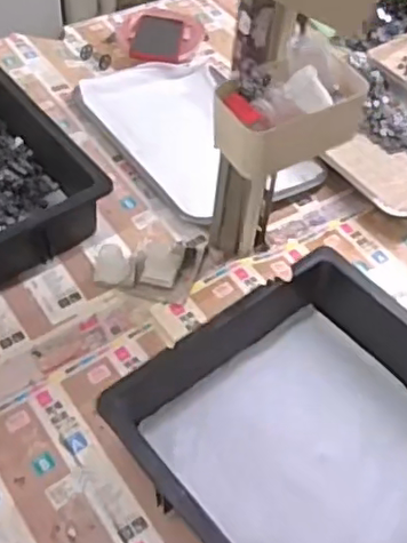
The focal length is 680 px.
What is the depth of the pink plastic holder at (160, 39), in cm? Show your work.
Edges: (117, 35), (204, 36)
Physical size ≈ 15.2 cm
Apparent size = √((204 - 117)² + (36 - 35)²) = 87 px
Depth = focal length × physical size / apparent size = 680 × 15.2 / 87 = 118.8 cm
